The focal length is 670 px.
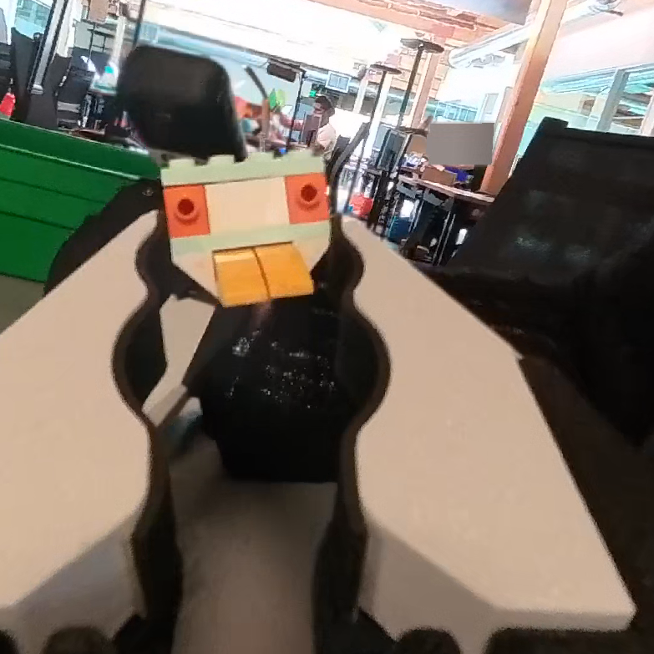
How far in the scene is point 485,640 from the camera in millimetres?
67

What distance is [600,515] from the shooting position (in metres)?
0.077

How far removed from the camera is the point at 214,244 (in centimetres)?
12.9

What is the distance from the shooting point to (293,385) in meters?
0.337
